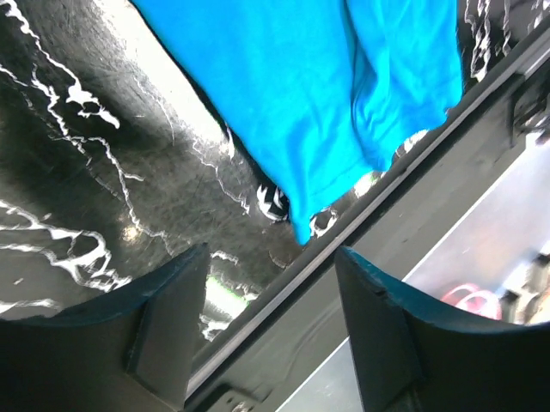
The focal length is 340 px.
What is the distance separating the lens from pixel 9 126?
0.146 metres

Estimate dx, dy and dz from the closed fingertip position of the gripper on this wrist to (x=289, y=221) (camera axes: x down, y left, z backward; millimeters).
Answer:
(-9, -12, -115)

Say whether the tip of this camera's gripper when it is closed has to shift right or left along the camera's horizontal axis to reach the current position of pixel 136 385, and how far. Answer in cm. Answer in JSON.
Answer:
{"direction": "left", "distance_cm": 2.9}

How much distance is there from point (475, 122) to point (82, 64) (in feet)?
1.164

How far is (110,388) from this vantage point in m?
0.065

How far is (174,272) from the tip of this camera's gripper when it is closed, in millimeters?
54

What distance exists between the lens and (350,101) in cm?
23.7

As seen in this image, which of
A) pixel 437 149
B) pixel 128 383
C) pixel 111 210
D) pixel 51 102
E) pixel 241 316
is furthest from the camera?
pixel 437 149

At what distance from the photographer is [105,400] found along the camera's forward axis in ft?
0.213

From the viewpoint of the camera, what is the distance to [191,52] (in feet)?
0.545

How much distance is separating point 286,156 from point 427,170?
7.37 inches

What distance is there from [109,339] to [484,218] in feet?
1.683

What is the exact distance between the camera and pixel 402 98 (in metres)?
0.257

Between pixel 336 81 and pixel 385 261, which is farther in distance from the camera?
pixel 385 261

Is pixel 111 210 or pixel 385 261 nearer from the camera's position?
pixel 111 210

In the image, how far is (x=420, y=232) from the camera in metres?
0.379

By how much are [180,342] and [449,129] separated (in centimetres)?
32.6

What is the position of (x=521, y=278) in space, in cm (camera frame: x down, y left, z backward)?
(14.8, -52.0, -70.3)

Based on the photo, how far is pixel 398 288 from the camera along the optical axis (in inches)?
3.67

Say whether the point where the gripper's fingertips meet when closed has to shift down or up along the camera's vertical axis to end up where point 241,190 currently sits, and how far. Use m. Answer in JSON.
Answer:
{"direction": "up", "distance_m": 0.032}

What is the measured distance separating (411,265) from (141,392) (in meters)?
0.377

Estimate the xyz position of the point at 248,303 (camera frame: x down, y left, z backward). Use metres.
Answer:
(0.079, 0.023, -0.280)

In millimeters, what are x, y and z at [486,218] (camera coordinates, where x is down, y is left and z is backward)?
(13, -296, -467)

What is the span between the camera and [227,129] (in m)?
0.202

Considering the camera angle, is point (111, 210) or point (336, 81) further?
point (336, 81)

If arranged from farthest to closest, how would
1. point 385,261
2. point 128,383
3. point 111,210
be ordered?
1. point 385,261
2. point 111,210
3. point 128,383

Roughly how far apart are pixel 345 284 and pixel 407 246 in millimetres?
274
